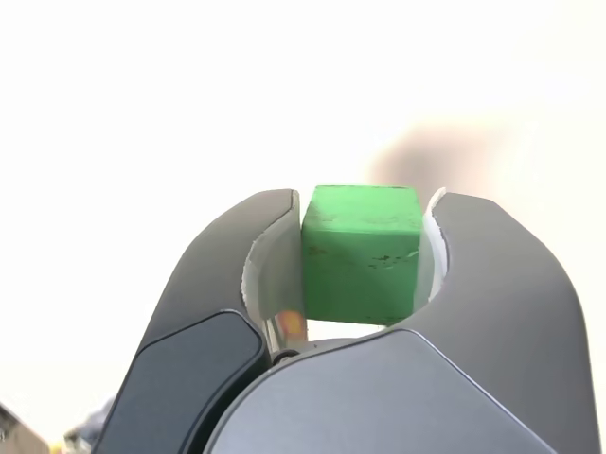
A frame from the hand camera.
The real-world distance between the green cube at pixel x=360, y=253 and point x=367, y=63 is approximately 17.1 cm.
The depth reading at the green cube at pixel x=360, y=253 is 11.4 cm.
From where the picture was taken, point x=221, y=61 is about 24.9 cm away.
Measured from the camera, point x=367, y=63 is 23.8 cm away.
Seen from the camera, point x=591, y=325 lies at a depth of 29.8 cm.
